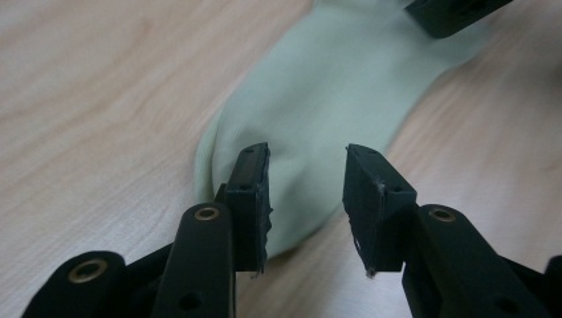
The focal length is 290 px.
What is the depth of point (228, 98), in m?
0.151
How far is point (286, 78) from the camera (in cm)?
14.7
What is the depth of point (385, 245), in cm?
7.6
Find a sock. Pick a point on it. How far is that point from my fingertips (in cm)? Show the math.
Where the fingertips would meet: at (307, 175), depth ≈ 11.2 cm
Sock: at (332, 85), depth ≈ 15.2 cm
Ahead = object depth − fingertip depth = 15.2 − 11.2 = 4.0 cm
Right of the fingertips ≈ 1.7 cm
Down from the fingertips ≈ -4.6 cm
Distance = √(ahead² + right² + down²) = √(4.0² + 1.7² + (-4.6)²) = 6.3 cm
